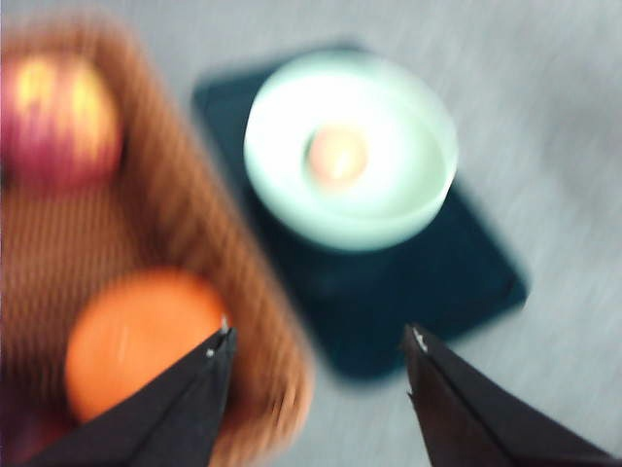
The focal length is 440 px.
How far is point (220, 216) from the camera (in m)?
0.24
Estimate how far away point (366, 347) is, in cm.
29.2
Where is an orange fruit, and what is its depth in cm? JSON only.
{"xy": [152, 316], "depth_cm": 20.7}
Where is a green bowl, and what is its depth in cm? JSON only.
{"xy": [351, 88], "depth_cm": 33.1}
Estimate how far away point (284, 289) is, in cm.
29.8
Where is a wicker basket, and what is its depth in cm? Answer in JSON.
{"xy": [165, 213], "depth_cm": 27.7}
